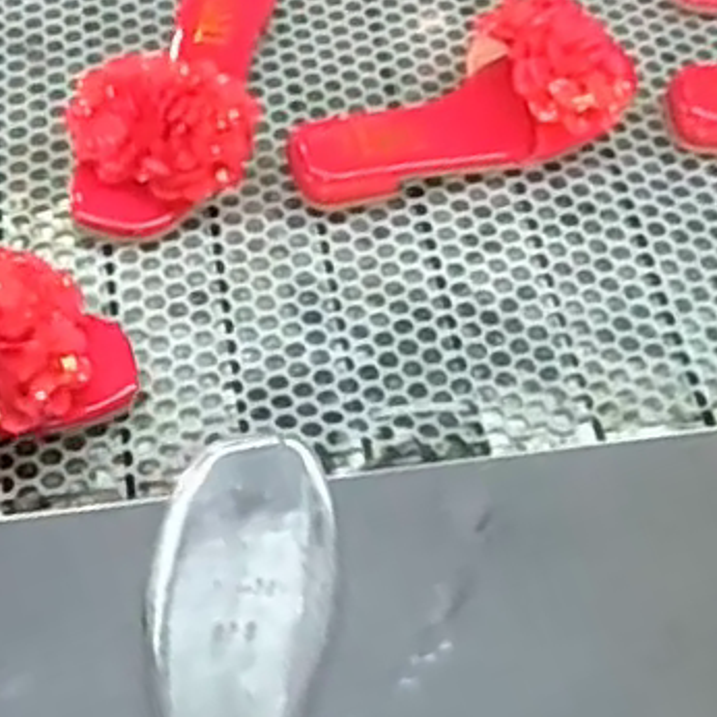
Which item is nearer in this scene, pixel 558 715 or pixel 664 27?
pixel 558 715

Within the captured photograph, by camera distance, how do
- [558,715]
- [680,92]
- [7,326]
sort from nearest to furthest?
[558,715], [7,326], [680,92]

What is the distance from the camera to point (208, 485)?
1.835ft

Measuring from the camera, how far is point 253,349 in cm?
68.1

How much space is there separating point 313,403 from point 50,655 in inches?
8.06

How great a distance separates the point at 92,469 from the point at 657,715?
31.2 cm

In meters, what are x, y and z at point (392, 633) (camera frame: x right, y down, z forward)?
(0.016, 0.130, 0.560)

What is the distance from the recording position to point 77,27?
812 millimetres

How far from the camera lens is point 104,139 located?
27.65 inches

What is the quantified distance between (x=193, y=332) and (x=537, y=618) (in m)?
0.26

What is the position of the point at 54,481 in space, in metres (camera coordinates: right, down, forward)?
(-0.164, 0.066, 0.631)

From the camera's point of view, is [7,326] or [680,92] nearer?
[7,326]

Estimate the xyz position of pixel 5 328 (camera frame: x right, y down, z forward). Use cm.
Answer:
(-18.4, -1.6, 61.1)

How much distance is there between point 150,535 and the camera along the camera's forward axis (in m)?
0.55

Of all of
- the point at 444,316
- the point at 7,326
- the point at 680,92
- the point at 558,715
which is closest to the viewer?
the point at 558,715

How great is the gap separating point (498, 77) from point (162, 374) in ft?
0.96

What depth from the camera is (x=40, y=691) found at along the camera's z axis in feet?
1.74

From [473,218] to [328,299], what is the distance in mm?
109

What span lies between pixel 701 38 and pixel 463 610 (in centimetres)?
47.7

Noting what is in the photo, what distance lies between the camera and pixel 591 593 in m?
0.57

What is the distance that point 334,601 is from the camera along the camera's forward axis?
1.822 ft

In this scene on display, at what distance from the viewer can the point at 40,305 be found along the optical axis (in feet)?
2.05

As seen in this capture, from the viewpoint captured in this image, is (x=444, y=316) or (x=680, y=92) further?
(x=680, y=92)
